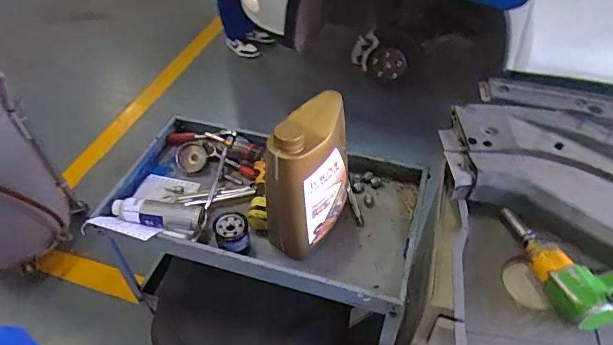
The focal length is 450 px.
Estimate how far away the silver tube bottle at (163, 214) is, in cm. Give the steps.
Opposite edges: (110, 207), (203, 220)
True size ≈ 20.1 cm
Size in the image = √((203 − 110)² + (220 − 207)²) = 94 px
Distance = focal length × true size / size in the image = 450 × 20.1 / 94 = 96.2 cm
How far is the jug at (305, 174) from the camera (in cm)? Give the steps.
Opposite edges: (304, 102), (309, 254)
True size ≈ 30.0 cm
Size in the image = √((309 − 304)² + (254 − 102)²) = 152 px
Distance = focal length × true size / size in the image = 450 × 30.0 / 152 = 88.8 cm
